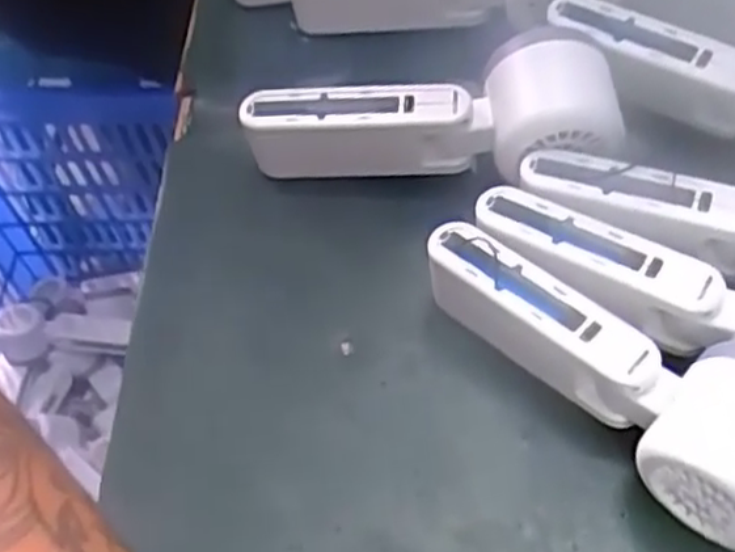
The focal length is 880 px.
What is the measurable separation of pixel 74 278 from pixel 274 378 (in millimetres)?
825

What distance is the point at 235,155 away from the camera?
0.40m

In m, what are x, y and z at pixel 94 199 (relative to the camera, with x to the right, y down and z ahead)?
(-0.301, -0.084, 0.994)

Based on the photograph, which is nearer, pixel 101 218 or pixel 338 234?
pixel 338 234

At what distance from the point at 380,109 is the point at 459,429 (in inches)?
5.57

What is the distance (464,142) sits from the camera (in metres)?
0.39

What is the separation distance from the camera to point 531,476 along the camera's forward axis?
0.34 m

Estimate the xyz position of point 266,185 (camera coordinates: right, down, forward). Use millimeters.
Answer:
(-46, -42, 412)

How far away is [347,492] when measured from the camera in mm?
338

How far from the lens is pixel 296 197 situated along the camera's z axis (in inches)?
16.42

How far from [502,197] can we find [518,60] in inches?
2.52

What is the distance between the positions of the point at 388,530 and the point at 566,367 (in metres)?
0.09

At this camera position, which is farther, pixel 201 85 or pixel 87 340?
pixel 87 340

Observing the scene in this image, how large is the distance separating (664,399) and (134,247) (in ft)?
2.82

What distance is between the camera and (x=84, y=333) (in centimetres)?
100.7

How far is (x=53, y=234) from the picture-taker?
1041 millimetres

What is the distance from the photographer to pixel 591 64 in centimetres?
38.2

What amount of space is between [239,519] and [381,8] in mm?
255

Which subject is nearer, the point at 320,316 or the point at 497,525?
the point at 497,525

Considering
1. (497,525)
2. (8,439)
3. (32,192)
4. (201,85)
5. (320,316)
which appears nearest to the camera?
(8,439)

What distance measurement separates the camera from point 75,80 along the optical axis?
34.17 inches

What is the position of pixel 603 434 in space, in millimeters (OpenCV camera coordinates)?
(92, 62, 339)

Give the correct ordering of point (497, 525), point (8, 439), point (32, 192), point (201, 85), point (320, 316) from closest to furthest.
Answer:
point (8, 439)
point (497, 525)
point (320, 316)
point (201, 85)
point (32, 192)
